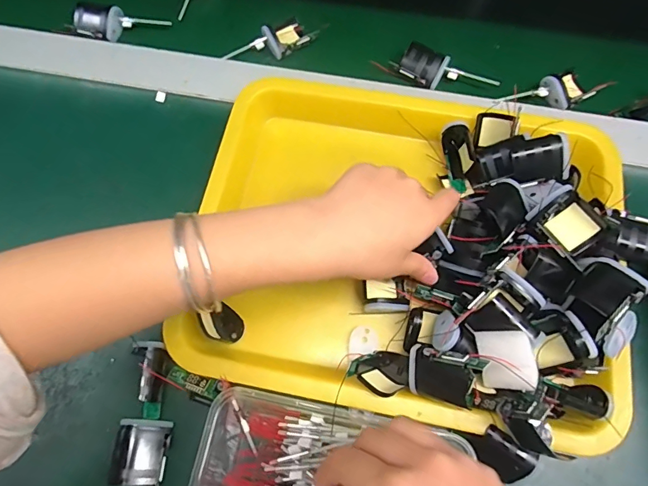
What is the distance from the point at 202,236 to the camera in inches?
8.72

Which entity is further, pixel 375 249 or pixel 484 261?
pixel 484 261

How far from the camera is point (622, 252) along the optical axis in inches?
12.44

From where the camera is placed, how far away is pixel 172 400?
12.46 inches

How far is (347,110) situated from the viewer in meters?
0.39

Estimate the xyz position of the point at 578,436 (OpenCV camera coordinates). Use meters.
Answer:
(0.168, 0.128, 0.281)

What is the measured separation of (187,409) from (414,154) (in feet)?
0.91

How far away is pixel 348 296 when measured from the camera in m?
0.34

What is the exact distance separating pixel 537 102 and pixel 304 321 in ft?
1.00

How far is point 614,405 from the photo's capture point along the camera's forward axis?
0.28m

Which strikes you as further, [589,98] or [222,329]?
[589,98]

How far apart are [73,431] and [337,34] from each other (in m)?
0.43

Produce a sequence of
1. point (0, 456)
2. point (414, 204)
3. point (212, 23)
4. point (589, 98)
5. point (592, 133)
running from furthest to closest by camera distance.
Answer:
point (212, 23) > point (589, 98) > point (592, 133) > point (414, 204) > point (0, 456)

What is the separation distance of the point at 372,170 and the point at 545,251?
13.3cm

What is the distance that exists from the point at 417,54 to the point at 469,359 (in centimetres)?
29.1

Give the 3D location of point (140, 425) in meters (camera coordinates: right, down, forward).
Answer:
(-0.128, 0.128, 0.299)

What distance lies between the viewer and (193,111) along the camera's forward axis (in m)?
0.41

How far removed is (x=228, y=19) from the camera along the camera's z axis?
18.30 inches

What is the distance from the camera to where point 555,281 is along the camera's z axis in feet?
1.01

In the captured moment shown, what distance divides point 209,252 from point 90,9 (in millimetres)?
380

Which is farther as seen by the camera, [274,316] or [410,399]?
[274,316]

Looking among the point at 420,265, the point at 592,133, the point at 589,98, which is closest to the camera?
the point at 420,265

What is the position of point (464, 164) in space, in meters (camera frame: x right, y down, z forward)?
(0.122, -0.069, 0.370)
